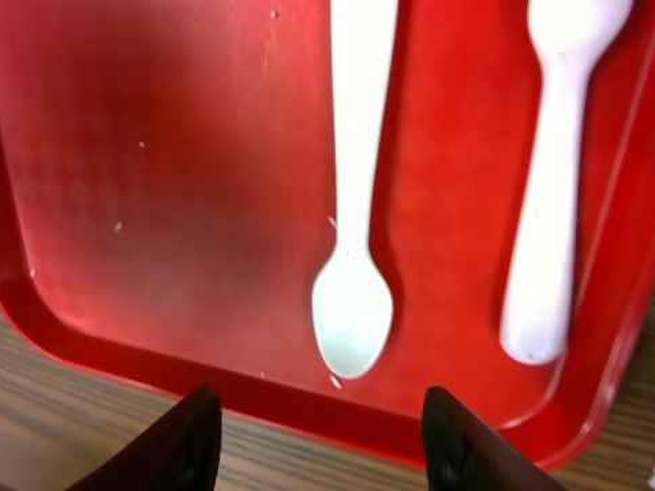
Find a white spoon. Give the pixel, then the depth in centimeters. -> (352, 205), 17 cm
